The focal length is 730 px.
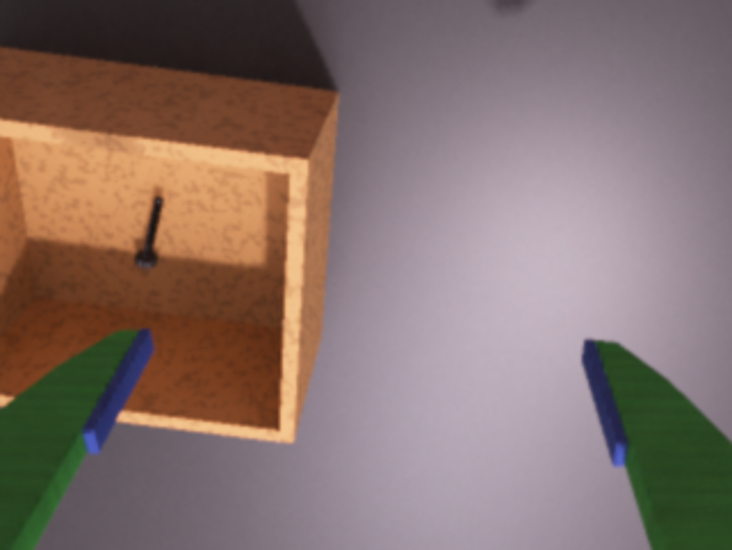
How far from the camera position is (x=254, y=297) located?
251mm

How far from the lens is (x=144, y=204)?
236 millimetres

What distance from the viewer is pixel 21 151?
231 mm

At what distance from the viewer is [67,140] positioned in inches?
6.82

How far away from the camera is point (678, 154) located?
8.32 inches

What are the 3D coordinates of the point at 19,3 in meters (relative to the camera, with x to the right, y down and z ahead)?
(-0.097, -0.076, 0.210)

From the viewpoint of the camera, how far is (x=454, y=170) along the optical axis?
0.728 feet

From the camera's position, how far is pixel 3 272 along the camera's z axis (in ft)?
0.773

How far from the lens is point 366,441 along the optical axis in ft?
0.933

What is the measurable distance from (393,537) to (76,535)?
0.453 feet

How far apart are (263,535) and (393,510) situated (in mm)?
59

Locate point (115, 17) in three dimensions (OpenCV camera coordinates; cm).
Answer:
(-7.0, -7.3, 20.9)
